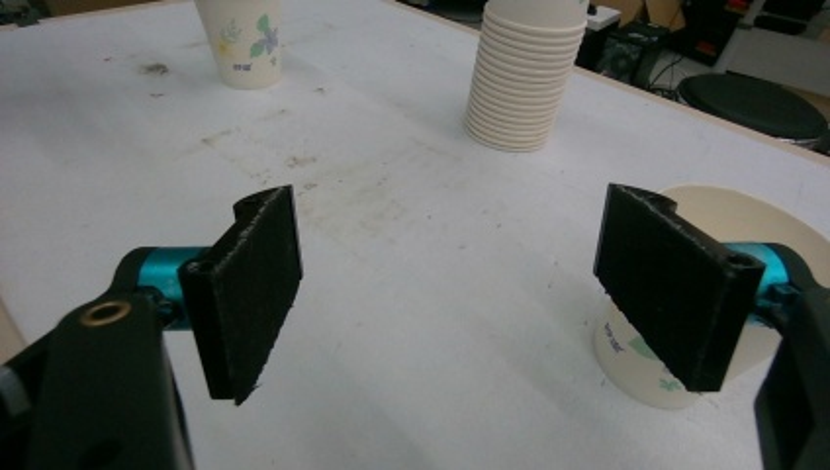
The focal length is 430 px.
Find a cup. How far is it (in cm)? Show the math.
Position in the image: (239, 22)
Opposite edges: (210, 45), (278, 45)
Size in pixels = 278 - 210 = 68 px
True size ≈ 5.6 cm
Depth = focal length * true size / size in pixels = 430 * 5.6 / 68 = 35.4 cm
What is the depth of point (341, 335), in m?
0.20
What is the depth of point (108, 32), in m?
0.45
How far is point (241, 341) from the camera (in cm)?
7.7
